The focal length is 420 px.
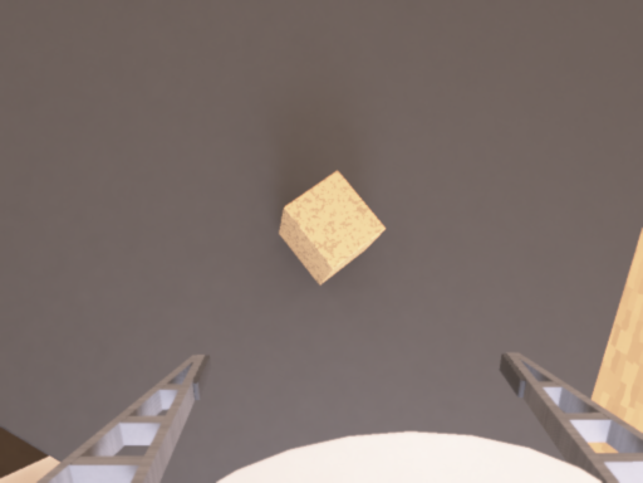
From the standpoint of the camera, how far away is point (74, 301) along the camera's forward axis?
361 millimetres

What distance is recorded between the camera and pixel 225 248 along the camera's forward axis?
0.394 metres

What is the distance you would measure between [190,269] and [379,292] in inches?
7.09

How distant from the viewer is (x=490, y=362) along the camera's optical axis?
1.320ft

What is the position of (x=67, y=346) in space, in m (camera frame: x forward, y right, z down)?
(0.350, -0.214, 0.088)

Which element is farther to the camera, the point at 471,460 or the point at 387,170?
the point at 387,170

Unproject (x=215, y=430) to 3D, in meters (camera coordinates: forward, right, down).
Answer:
(0.350, -0.089, 0.159)

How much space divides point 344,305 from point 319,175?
0.135 metres

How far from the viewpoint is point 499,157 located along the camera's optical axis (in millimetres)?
469

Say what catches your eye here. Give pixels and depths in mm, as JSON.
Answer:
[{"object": "box", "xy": [329, 227], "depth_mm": 337}]

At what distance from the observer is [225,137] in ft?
1.394

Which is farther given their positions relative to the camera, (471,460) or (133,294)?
(133,294)

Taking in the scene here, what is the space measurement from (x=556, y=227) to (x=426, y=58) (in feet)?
0.798

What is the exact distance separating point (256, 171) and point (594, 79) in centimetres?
44.2

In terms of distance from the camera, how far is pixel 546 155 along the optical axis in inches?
18.92

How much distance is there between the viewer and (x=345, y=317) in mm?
393

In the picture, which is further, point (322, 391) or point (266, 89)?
point (266, 89)

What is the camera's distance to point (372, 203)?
1.411 ft
